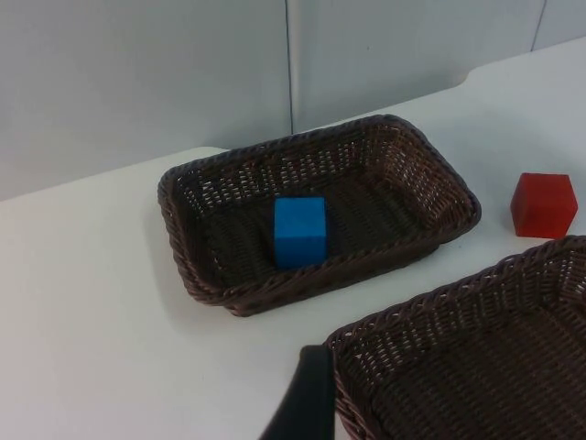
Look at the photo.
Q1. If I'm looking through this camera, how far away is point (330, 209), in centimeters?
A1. Around 62.3 cm.

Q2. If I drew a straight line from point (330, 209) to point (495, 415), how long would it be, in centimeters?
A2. Around 26.9 cm.

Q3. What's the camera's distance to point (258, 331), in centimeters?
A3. Around 53.3 cm.

